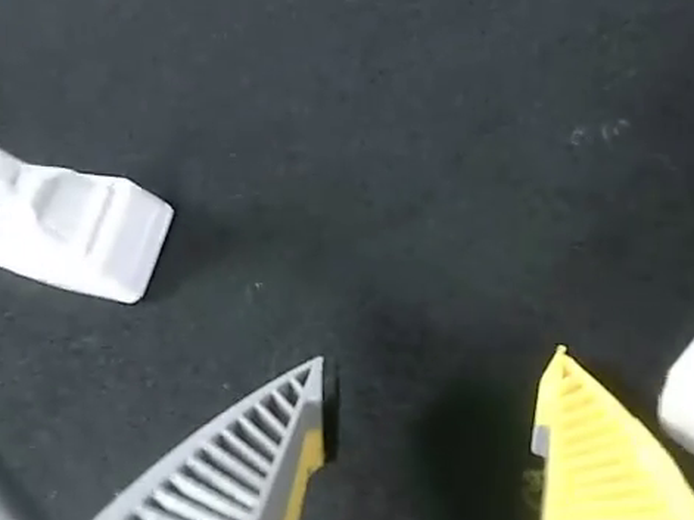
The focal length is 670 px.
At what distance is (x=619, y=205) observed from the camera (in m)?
0.142

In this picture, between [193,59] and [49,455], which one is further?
[193,59]

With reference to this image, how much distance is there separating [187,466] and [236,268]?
0.087 metres

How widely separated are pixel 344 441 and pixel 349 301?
33mm

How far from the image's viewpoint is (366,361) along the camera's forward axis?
0.149 metres

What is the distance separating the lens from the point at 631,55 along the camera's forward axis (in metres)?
0.157

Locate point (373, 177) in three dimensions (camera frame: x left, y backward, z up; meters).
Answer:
(-0.007, -0.171, 0.021)

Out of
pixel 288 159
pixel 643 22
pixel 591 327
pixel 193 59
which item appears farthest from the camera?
pixel 193 59

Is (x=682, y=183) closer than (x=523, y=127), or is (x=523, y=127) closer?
(x=682, y=183)

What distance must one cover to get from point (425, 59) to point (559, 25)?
35mm

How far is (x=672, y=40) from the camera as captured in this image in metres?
0.154

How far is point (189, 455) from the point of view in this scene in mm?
95

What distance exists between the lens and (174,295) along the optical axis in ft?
0.591

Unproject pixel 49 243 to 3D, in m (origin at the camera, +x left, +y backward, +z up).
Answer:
(0.072, -0.163, 0.004)

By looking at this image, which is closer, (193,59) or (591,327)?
(591,327)

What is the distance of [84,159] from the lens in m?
0.223

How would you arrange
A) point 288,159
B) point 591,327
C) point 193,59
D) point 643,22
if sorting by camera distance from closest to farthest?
point 591,327
point 643,22
point 288,159
point 193,59

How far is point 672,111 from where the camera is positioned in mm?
146

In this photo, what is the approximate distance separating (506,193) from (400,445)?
62 millimetres

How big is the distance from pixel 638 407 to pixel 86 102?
201 mm

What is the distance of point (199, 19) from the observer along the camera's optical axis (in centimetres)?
22.9

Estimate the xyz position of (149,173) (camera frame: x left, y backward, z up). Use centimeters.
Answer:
(6.0, -20.7, 2.7)

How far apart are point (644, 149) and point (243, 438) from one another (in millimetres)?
105
